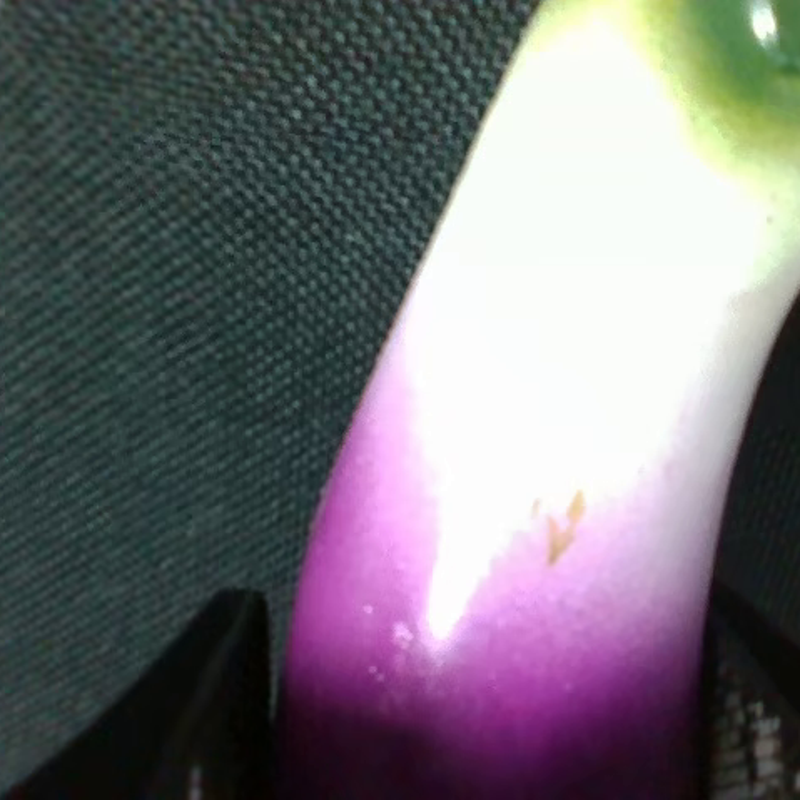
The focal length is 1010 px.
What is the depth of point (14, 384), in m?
0.143
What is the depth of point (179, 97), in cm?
12.0
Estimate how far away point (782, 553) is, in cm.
14.7
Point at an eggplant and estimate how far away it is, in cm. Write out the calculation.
Pixel: (567, 418)
Endpoints: (390, 337), (738, 438)
Apparent size = √((738 - 390)² + (438 - 337)²) = 362 px
True size ≈ 3.2 cm
Depth = focal length × true size / apparent size = 1010 × 3.2 / 362 = 8.9 cm
